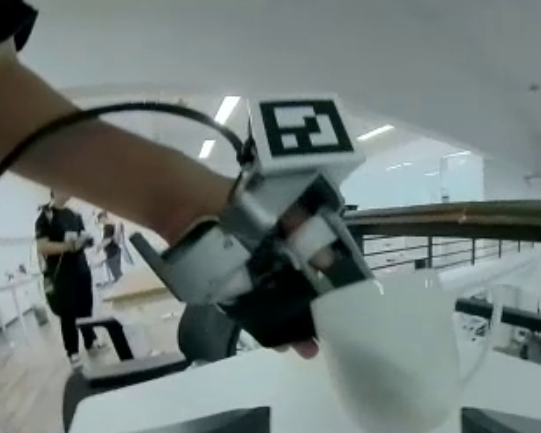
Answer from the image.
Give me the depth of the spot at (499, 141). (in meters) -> 3.488
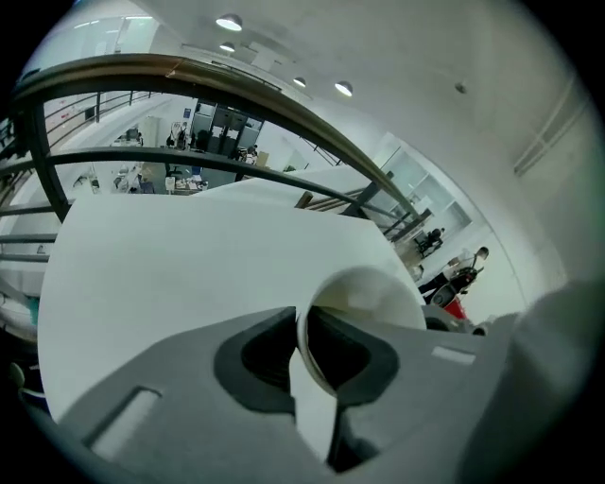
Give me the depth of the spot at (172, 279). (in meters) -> 0.162
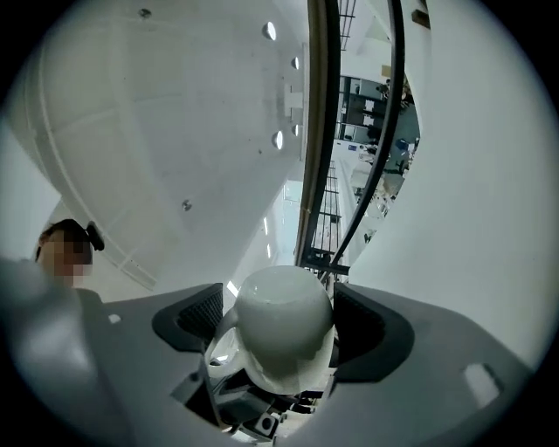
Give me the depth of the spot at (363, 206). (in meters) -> 0.447
